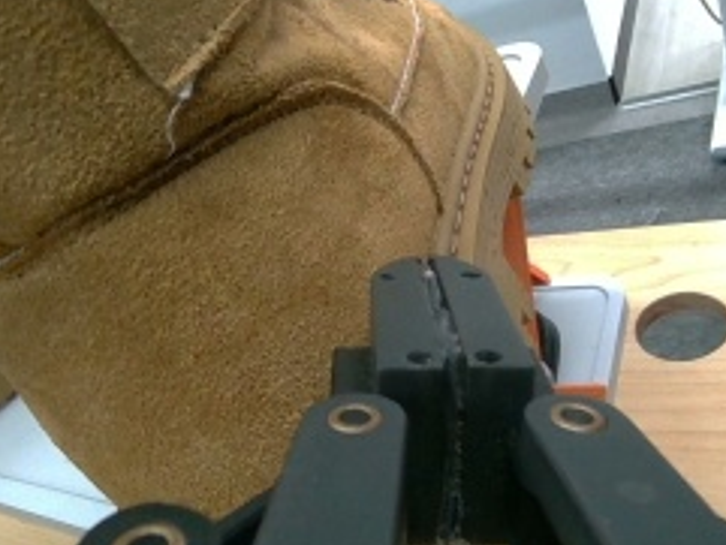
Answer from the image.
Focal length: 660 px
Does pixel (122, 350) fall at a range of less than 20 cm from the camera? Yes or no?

yes

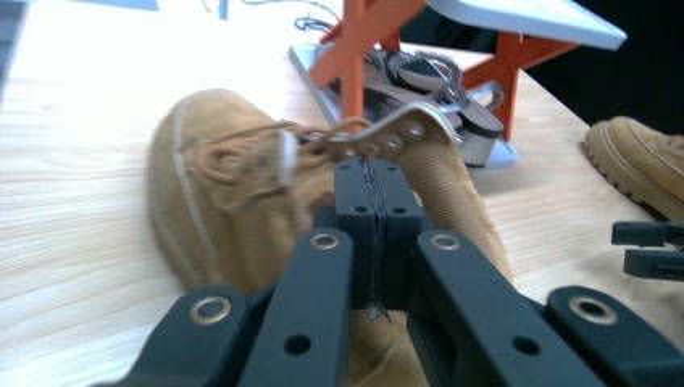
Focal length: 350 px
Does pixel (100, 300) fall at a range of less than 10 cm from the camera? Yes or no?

no

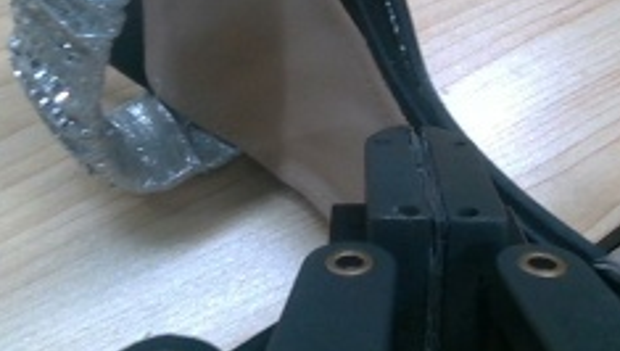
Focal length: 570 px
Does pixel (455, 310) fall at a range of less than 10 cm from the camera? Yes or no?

yes

